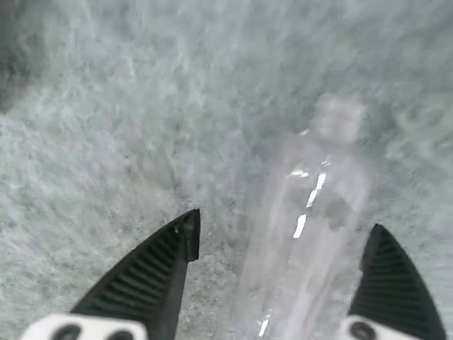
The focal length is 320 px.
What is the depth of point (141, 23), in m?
0.133
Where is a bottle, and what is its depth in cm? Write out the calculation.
Position in the image: (306, 221)
Edges: (261, 208), (348, 237)
Apparent span = √((348 - 261)² + (237 - 208)²) = 92 px
True span ≈ 5.0 cm
Depth = focal length · true span / apparent span = 320 · 5.0 / 92 = 17.4 cm
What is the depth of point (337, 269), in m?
0.181
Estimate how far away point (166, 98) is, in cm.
14.5
